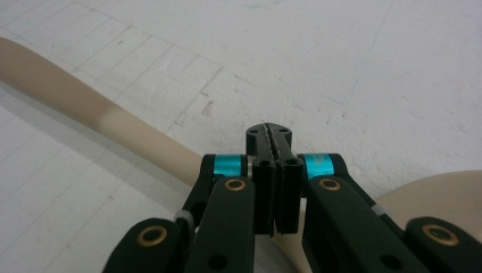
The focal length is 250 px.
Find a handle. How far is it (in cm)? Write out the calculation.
Location: (68, 90)
Opposite edges: (88, 125), (105, 96)
Size in the image = √((105 - 88)² + (125 - 96)²) = 34 px
Actual size ≈ 1.8 cm
Distance from the camera = focal length × actual size / size in the image = 250 × 1.8 / 34 = 13.2 cm
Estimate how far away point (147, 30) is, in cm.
17.2
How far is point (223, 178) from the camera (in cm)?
7.0
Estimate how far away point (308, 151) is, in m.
0.125
